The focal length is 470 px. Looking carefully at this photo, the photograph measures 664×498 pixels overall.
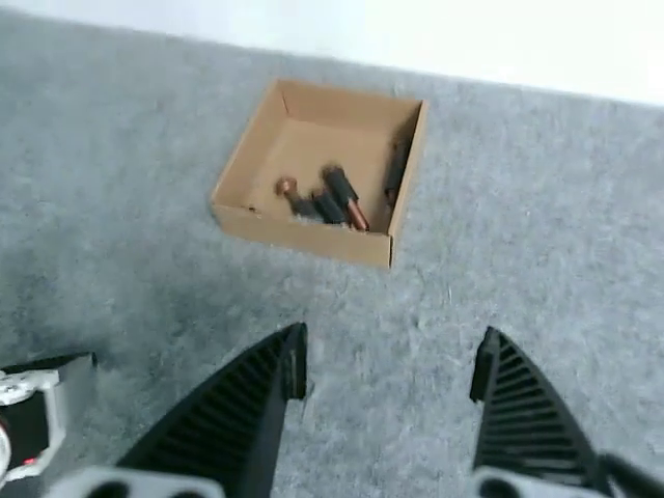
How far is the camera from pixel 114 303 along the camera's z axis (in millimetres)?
378

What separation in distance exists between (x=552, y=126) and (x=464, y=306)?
219mm

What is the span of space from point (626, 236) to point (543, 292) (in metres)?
0.09

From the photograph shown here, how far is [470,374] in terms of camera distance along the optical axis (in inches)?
12.92

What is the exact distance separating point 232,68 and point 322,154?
17.6cm

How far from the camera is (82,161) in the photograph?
18.54 inches

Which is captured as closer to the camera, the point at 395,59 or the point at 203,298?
the point at 203,298

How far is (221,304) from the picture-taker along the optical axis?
0.37 m

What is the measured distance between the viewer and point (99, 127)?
19.59 inches

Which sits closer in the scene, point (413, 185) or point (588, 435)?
point (588, 435)

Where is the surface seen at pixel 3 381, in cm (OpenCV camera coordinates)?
(-17.0, 6.6, 23.2)

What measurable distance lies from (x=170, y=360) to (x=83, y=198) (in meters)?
0.20

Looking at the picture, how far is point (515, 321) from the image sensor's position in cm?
34.8

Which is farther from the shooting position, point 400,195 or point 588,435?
point 400,195

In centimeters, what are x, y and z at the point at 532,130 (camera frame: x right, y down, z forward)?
(18.2, -11.5, 45.2)

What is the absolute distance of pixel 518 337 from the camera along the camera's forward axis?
0.34m

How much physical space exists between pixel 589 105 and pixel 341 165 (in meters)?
0.26

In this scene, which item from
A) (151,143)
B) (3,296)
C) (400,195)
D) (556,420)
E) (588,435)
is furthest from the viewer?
(151,143)

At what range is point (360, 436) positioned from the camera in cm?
31.0

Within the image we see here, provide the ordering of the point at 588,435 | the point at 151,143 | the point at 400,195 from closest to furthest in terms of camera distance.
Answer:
1. the point at 588,435
2. the point at 400,195
3. the point at 151,143

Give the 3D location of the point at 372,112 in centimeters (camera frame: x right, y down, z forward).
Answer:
(2.7, -12.9, 44.0)

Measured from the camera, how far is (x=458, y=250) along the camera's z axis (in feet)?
1.26

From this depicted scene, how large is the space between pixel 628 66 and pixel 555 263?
225mm
